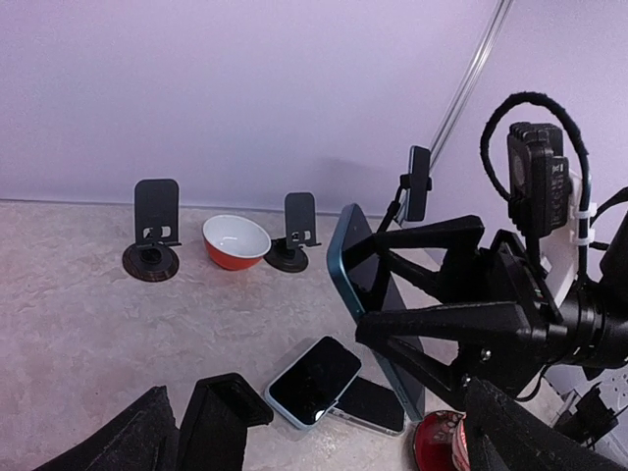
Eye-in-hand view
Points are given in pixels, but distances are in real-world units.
[INFO] pixel (284, 242) → pixel (340, 360) length: 11.2 inches
[INFO] est. distance pixel (78, 405) to pixel (287, 342): 11.8 inches
[INFO] measured depth of pixel (366, 201): 38.3 inches
